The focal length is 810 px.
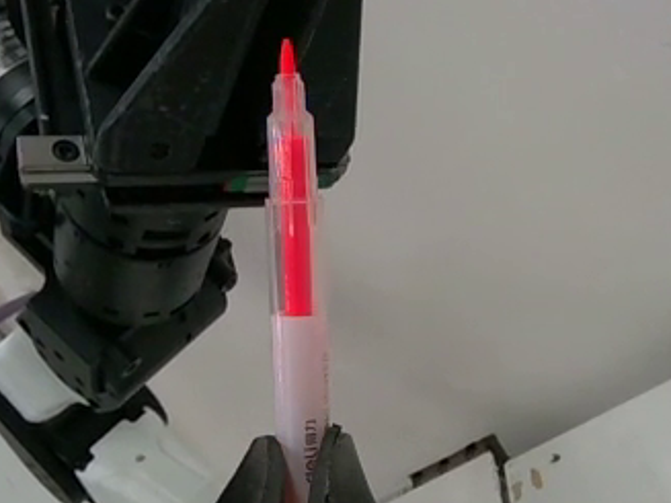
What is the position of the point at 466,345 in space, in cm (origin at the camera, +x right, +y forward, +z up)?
(11.7, 72.1, -8.5)

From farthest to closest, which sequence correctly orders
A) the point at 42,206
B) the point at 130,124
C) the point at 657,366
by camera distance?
the point at 657,366 > the point at 42,206 > the point at 130,124

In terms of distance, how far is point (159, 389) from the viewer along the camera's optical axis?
76.1 cm

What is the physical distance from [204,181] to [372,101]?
49.4cm

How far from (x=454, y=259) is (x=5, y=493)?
0.54 metres

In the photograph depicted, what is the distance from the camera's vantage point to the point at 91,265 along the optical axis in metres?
0.28

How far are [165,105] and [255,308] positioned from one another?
22.18 inches

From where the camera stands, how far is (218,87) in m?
0.17

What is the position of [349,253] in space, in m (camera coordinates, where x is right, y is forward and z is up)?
(0.012, 0.710, -0.003)

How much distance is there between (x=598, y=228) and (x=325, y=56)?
55.4 centimetres

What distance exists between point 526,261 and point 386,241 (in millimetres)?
120

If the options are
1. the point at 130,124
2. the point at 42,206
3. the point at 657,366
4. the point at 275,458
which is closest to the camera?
the point at 275,458

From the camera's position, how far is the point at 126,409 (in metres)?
0.53

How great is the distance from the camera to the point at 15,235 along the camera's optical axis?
315mm

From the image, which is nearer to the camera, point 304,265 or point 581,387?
point 304,265

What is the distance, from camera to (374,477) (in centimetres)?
77.3

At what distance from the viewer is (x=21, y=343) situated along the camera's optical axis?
467 mm

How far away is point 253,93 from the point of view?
0.572ft

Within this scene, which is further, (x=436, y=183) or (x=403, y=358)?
(x=403, y=358)

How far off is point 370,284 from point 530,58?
225 mm

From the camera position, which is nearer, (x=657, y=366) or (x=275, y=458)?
(x=275, y=458)

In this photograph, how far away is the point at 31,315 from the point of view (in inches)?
12.56

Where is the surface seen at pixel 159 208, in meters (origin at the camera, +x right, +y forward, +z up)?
(-0.043, 0.199, 0.010)
